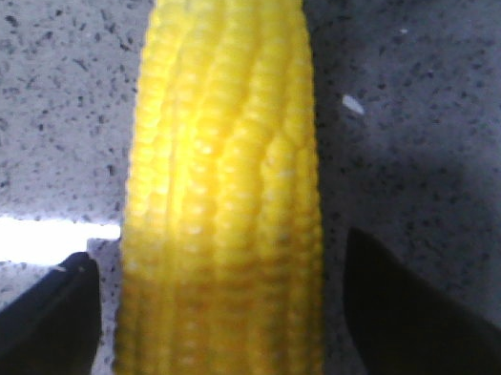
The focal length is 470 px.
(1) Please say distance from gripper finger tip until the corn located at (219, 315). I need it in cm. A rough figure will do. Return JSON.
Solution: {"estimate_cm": 2}
